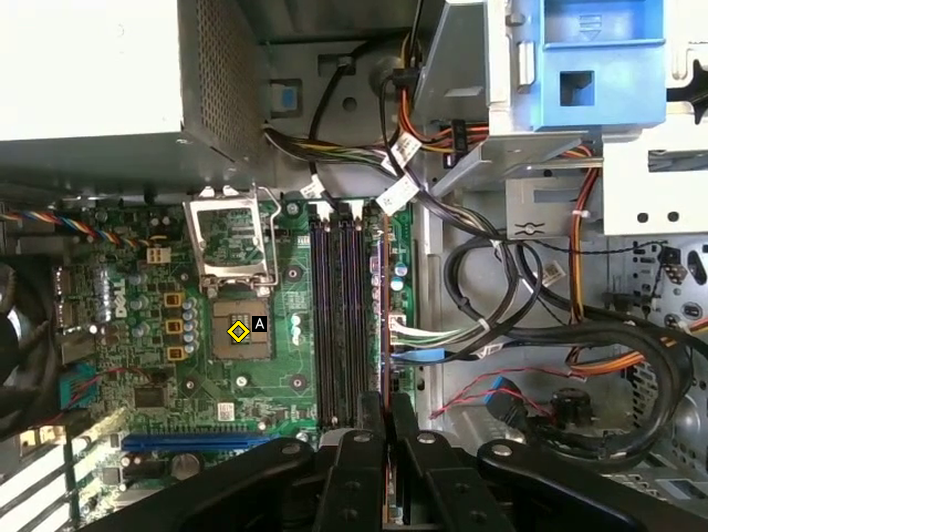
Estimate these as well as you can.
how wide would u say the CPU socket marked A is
approximately 39 mm
